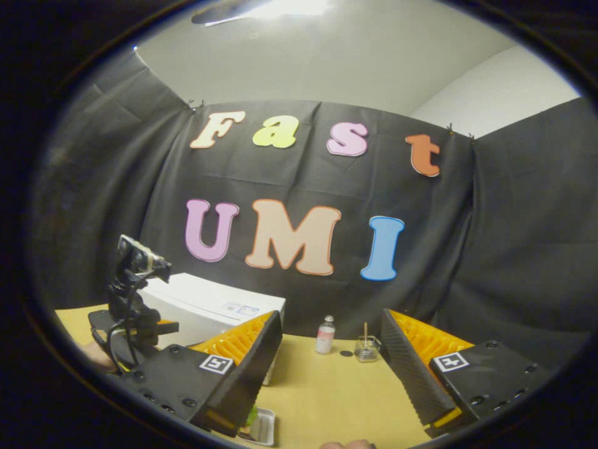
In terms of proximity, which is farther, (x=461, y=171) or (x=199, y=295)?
(x=461, y=171)

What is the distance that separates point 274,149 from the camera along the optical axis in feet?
2.818

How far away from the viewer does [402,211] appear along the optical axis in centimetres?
76.6

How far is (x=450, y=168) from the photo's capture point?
743 millimetres

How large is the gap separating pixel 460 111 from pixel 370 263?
1.605 meters

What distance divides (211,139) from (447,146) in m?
1.253

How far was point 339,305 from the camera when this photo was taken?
0.750 m

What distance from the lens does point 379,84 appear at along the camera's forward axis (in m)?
1.505

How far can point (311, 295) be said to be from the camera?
761 mm

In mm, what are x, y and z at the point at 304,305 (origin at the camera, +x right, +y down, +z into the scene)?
(14, 375, 758)

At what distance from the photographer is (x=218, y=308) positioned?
44.3 cm

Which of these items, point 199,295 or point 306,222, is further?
point 306,222

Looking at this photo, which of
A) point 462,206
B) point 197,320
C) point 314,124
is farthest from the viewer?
point 314,124

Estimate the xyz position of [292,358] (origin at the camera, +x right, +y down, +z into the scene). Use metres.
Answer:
(-0.048, 0.532, 0.551)

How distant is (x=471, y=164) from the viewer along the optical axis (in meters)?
0.714

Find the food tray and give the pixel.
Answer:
[261,425]

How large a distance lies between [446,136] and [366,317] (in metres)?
1.162

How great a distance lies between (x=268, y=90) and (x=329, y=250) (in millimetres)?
2054
